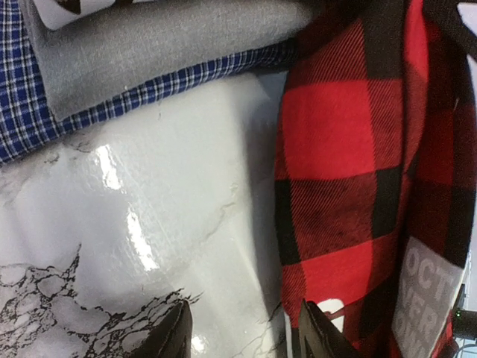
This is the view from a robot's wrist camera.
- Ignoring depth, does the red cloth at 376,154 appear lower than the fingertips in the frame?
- No.
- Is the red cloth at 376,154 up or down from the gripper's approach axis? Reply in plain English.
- To aim directly at the red cloth at 376,154, the end effector must shift, in its own frame, up.
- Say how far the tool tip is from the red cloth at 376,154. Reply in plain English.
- From the fingertips, the distance to the red cloth at 376,154 comes to 8.2 centimetres.
